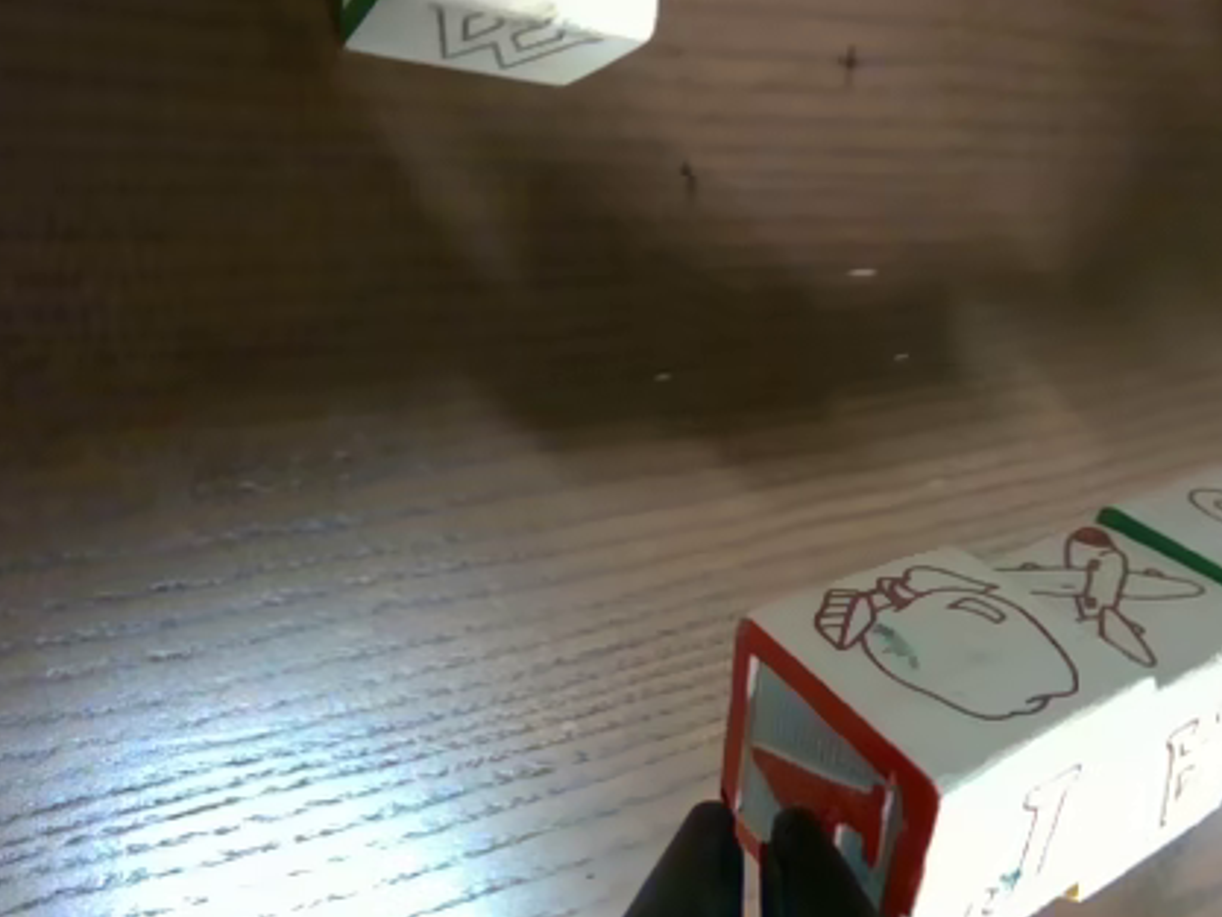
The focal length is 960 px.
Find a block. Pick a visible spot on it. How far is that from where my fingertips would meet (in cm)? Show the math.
Where the fingertips would meet: pixel (746, 854), depth ≈ 9.5 cm
Block: pixel (520, 33), depth ≈ 11.0 cm
Forward = object depth - fingertip depth = 11.0 - 9.5 = 1.5 cm
Right of the fingertips ≈ -2.6 cm
Down from the fingertips ≈ -9.0 cm
Distance = √(forward² + right² + down²) = √(1.5² + (-2.6)² + (-9.0)²) = 9.5 cm
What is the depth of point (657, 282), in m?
0.15
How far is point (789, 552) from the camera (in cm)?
17.2
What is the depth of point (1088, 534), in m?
0.12
